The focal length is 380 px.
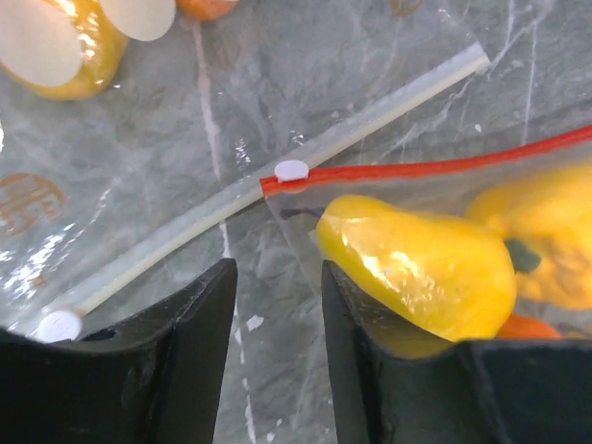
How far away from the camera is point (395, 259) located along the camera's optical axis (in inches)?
6.07

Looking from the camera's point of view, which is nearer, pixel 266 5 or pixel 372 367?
pixel 372 367

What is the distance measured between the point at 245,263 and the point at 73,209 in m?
0.087

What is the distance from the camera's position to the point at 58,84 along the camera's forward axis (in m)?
0.139

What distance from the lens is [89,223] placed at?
180 millimetres

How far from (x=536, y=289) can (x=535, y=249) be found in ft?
0.081

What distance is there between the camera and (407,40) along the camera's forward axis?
22.5 centimetres

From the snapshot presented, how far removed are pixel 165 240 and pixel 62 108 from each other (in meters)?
0.081

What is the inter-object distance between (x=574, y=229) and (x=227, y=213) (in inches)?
6.34

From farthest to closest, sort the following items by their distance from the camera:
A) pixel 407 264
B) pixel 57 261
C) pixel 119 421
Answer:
pixel 57 261, pixel 407 264, pixel 119 421

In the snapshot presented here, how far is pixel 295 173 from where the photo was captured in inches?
7.45

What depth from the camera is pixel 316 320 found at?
202mm

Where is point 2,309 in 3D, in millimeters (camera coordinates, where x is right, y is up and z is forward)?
(-135, -40, 170)

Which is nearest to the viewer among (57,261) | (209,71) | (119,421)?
(119,421)

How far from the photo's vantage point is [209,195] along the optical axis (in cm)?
19.4

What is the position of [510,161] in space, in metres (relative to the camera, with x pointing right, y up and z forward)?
(0.130, 0.036, 0.226)

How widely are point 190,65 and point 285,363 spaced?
0.537ft

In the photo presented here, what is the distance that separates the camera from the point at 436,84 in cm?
22.8

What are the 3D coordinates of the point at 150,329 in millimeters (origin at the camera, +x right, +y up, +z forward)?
(-30, -22, 77)

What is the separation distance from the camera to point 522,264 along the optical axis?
0.178 m

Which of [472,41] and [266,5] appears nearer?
[266,5]

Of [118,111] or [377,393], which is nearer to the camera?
[377,393]

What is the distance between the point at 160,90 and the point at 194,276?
0.315 feet
